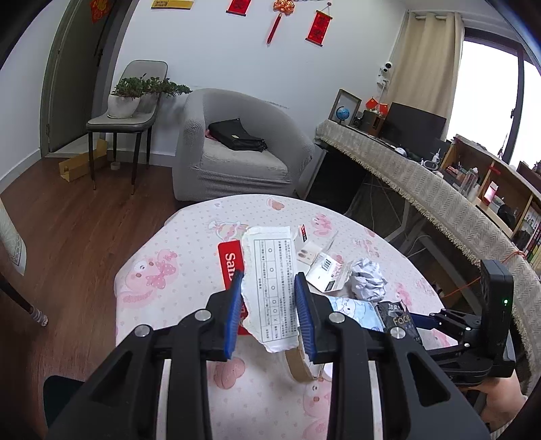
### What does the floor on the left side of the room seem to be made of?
It seems to be made of brown wood or a wood-look material.

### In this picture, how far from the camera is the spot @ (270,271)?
11.7 cm

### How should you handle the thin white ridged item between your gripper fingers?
Grip it gently and keep it steady so it doesn't bend or tear.

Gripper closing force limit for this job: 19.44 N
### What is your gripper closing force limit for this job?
19.44 N

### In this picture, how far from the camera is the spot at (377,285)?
22.0 cm

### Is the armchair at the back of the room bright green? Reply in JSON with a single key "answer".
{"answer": "no"}

